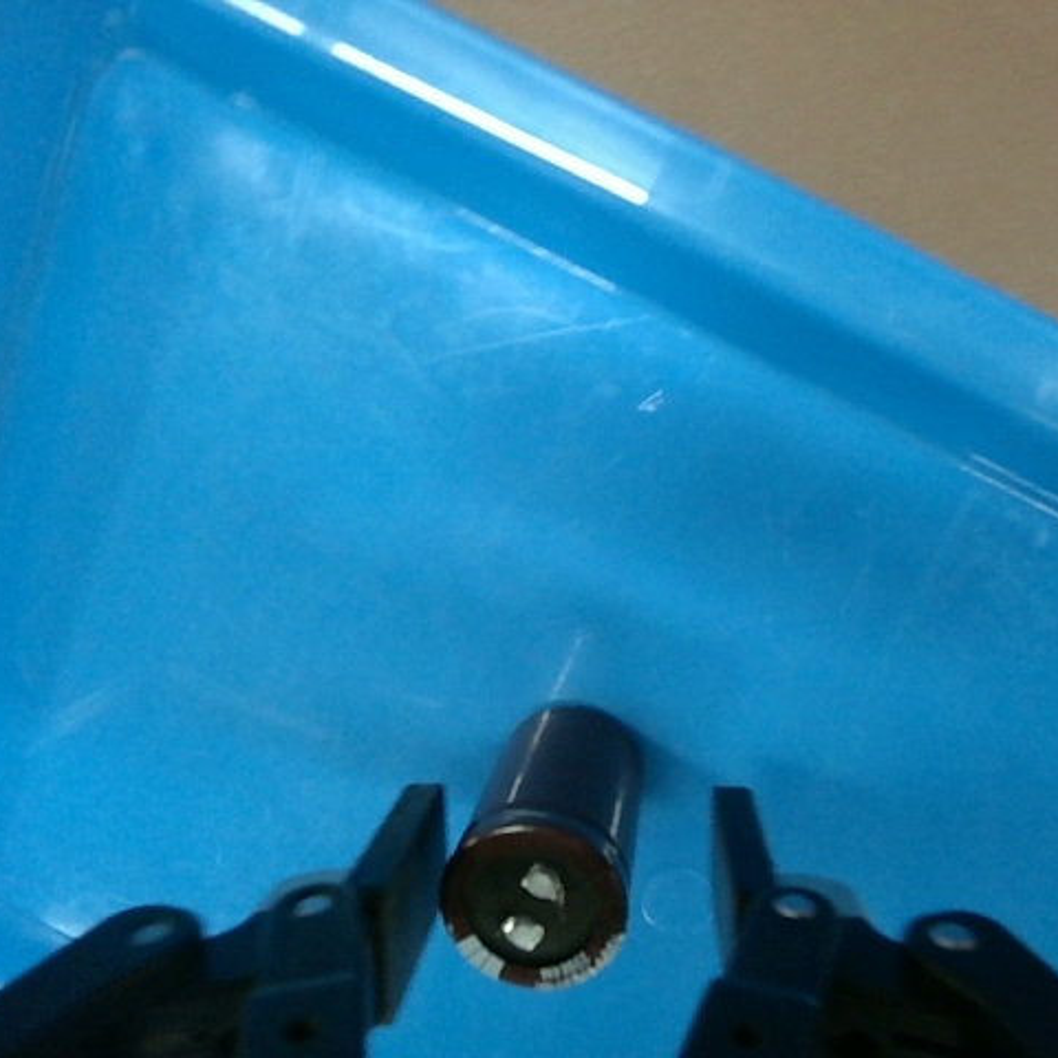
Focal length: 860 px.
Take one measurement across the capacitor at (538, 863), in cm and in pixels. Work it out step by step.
Physical span ≈ 5.2 cm
Edges: (526, 986), (555, 706)
Span in the image = sqrt((555 - 526)^2 + (986 - 706)^2) = 281 px
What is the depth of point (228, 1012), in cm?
10.4
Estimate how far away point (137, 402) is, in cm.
16.8
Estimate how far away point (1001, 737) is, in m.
0.17
